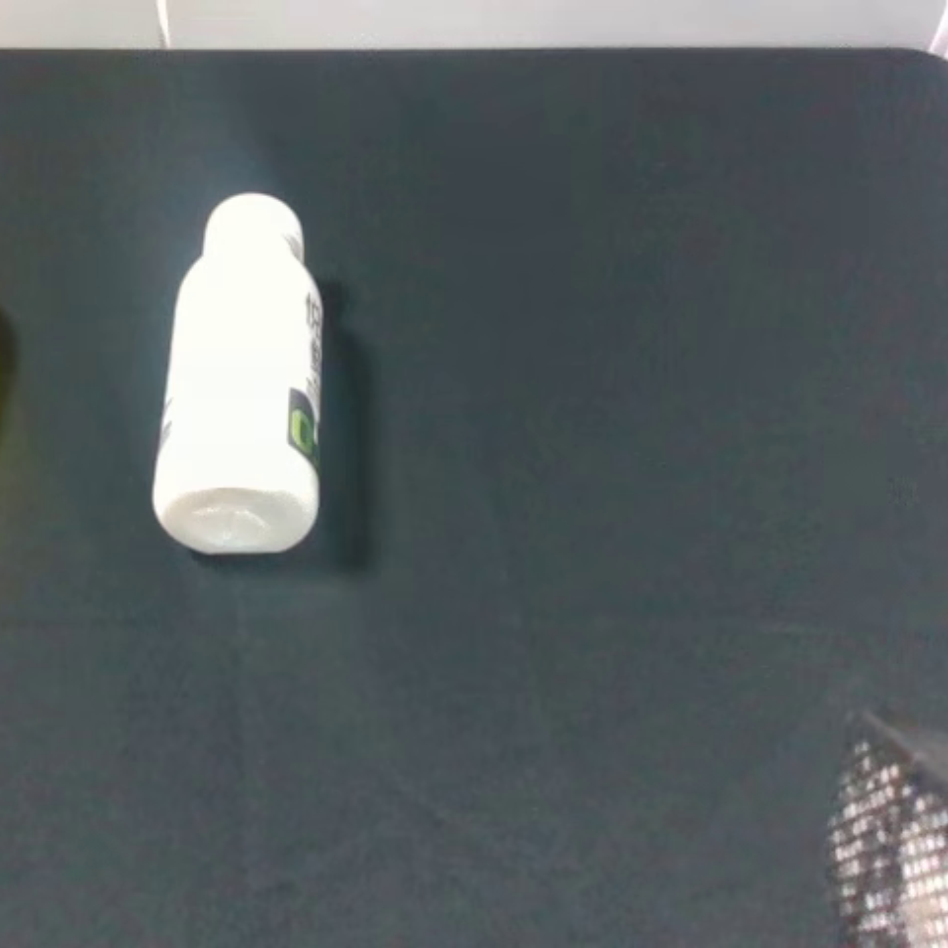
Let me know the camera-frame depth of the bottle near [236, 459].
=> 409 mm
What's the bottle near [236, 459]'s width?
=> 56 mm
